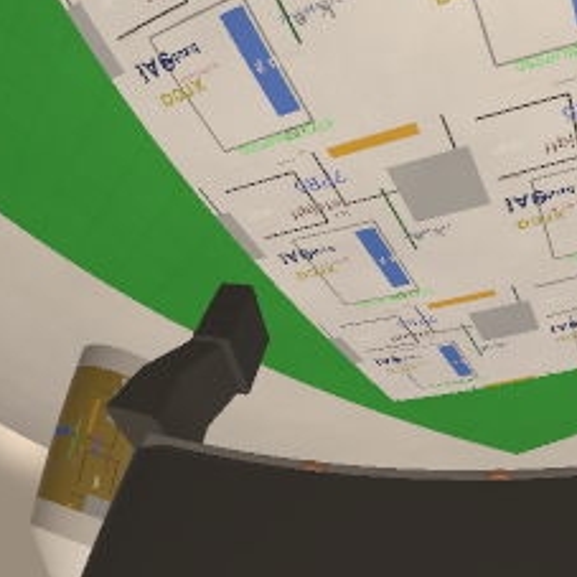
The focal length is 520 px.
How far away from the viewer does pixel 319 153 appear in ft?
0.49

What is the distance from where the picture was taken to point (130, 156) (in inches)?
6.64

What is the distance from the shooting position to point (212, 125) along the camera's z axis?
5.90 inches

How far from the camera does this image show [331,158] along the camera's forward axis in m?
0.15

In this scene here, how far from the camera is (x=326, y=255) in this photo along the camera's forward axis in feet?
0.62

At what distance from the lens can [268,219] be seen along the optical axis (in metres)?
0.18

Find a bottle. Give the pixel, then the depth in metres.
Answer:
(82, 468), 0.261 metres

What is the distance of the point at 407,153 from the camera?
5.62 inches

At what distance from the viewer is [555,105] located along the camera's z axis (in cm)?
11.8
